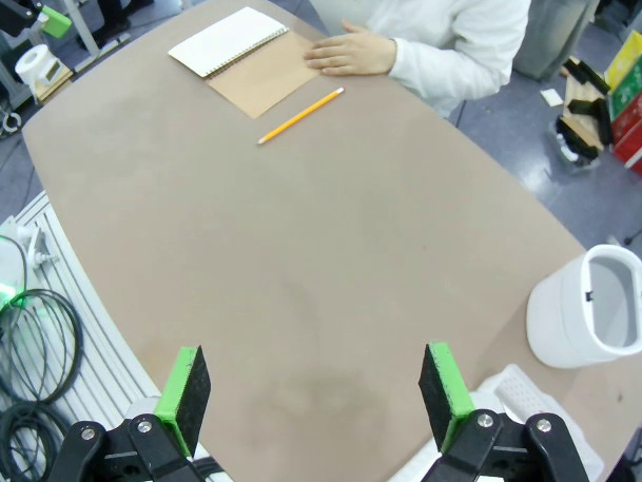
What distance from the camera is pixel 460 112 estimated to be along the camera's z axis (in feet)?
5.80

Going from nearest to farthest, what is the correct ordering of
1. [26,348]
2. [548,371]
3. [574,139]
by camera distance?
1. [548,371]
2. [26,348]
3. [574,139]

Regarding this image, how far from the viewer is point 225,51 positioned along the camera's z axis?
65.4cm

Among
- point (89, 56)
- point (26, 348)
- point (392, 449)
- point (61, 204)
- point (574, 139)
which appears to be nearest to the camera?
point (392, 449)

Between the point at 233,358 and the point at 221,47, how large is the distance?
563mm

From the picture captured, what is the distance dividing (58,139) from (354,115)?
550 mm

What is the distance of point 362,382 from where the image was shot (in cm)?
44.5

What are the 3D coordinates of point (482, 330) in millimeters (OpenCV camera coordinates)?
(215, 119, 471)

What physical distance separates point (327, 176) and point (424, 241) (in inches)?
6.59

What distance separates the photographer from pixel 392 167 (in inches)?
22.16

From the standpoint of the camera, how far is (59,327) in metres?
0.59

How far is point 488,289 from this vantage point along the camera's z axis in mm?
493

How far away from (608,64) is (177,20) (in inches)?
115.92

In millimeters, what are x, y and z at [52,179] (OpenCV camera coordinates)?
(-472, -109, 551)

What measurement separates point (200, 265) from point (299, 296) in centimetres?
14.1

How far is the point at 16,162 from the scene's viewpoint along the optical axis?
1625 millimetres

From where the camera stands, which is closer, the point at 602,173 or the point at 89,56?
the point at 602,173

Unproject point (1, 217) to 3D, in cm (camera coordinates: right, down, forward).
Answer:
(-166.4, -12.6, 149.6)

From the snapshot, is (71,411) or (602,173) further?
(602,173)

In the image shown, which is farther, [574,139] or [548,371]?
[574,139]

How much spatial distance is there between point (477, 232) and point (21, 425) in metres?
0.86

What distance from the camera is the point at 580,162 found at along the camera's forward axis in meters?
1.58

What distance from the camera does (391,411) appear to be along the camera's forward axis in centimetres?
43.2
